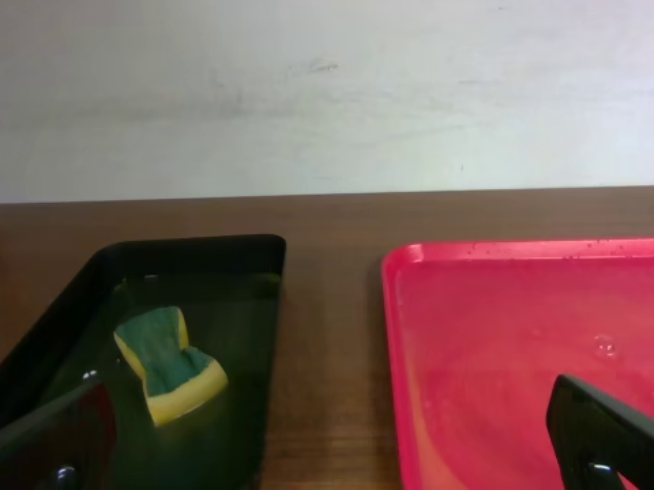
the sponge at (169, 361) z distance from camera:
12.3 inches
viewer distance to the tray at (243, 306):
15.9 inches
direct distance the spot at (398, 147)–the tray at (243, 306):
12.1 inches
